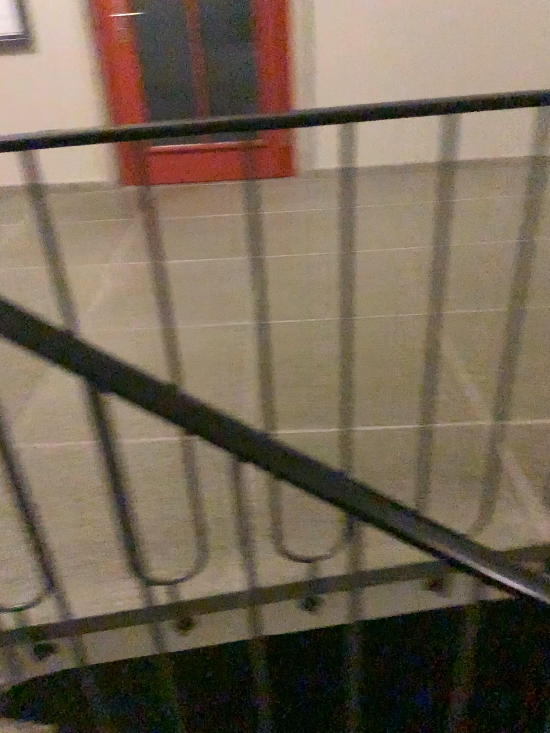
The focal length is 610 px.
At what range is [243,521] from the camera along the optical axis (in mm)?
1407

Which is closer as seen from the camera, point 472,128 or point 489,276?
point 489,276

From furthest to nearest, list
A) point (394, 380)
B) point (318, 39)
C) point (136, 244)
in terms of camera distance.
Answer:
point (318, 39) → point (136, 244) → point (394, 380)

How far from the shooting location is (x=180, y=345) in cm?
216

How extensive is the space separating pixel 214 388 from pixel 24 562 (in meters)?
0.75

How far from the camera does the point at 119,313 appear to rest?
2.41 m

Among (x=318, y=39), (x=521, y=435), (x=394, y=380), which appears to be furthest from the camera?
(x=318, y=39)

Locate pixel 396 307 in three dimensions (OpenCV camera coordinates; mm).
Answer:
(476, -229, 2390)

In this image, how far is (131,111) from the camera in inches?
152

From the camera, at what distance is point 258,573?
4.35 feet

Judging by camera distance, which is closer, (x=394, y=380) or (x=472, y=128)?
(x=394, y=380)

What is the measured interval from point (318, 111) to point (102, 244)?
2.33 meters

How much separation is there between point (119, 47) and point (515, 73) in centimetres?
240

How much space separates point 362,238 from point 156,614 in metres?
2.20

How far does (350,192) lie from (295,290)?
47.9 inches

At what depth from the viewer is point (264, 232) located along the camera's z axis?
3.19 meters

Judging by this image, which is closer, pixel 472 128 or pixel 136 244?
pixel 136 244

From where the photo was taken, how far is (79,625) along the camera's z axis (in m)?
1.05

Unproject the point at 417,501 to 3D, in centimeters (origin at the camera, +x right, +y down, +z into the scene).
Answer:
(34, 32, 147)

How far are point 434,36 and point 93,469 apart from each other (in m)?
3.36

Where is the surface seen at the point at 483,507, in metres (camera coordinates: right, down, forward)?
(0.50, 0.34, 1.46)

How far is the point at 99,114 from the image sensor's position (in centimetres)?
390

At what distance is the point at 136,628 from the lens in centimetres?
130
